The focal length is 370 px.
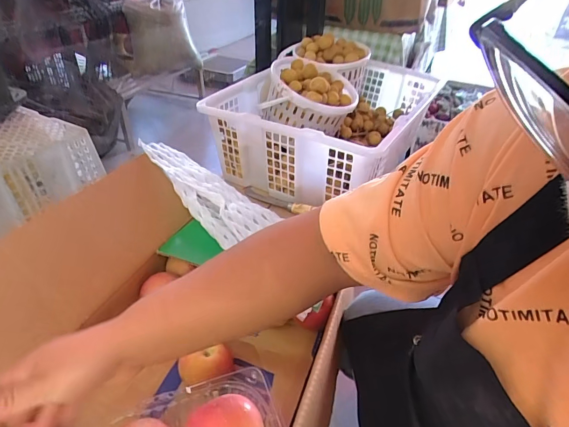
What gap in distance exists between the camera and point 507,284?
24.3cm

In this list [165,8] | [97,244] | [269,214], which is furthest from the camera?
[165,8]

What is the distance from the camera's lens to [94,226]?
554mm

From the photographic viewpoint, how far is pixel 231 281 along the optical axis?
327mm

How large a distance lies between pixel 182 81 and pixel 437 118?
161.0 cm

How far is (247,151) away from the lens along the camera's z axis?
0.68m

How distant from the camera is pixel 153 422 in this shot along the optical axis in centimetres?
33.5

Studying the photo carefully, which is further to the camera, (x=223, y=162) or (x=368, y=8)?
(x=368, y=8)

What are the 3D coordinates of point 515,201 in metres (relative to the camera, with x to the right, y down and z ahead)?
(0.141, -0.007, 0.228)

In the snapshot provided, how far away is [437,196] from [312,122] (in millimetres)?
425

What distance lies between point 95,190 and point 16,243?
0.14 meters

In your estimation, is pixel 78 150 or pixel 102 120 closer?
pixel 78 150

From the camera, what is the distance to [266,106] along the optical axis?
0.68 meters

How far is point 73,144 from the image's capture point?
75.7 cm

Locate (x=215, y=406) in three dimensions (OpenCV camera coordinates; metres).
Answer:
(-0.062, 0.174, 0.337)

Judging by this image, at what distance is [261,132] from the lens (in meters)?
0.62

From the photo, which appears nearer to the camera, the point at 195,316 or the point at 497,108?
the point at 497,108

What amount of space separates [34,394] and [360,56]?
0.75 m

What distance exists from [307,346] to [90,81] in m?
1.36

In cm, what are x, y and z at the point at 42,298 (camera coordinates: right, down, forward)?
(-29.9, 10.4, 46.1)

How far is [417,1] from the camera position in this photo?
0.85 metres

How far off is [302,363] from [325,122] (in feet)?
1.31

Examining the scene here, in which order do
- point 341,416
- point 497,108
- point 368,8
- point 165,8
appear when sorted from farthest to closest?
1. point 165,8
2. point 368,8
3. point 341,416
4. point 497,108
